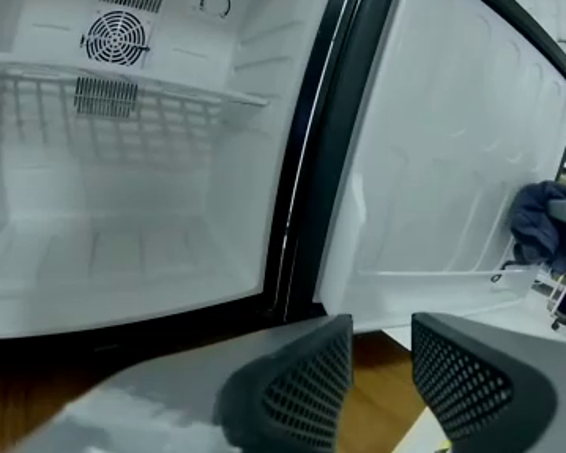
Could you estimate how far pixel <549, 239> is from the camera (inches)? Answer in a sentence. Along the camera's viewing axis, pixel <549, 239> is 7.2 in out.
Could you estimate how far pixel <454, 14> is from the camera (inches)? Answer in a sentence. Along the camera's viewing axis, pixel <454, 14> is 5.6 in out.
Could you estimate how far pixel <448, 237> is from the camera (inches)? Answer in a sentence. Along the camera's viewing axis, pixel <448, 237> is 10.0 in out.
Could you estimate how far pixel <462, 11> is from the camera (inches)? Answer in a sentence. Along the camera's viewing axis, pixel <462, 11> is 5.4 in out.
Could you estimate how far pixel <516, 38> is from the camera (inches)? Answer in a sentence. Along the camera's viewing axis, pixel <516, 38> is 5.4 in out.
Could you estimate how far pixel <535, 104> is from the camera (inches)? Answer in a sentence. Along the camera's viewing axis, pixel <535, 104> is 6.7 in out.
